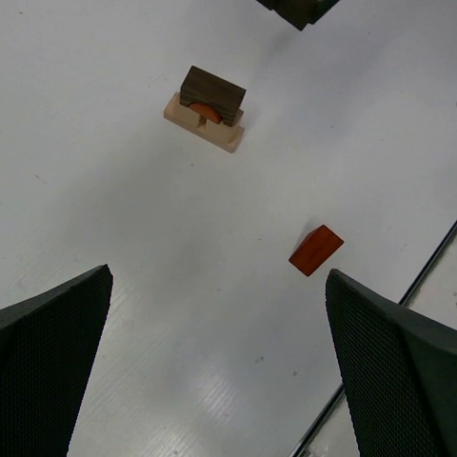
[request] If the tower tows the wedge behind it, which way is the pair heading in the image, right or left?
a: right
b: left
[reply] b
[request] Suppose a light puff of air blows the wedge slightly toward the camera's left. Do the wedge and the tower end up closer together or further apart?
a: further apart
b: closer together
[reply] b
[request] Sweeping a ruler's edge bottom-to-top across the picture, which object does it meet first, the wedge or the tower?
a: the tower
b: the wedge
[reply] b
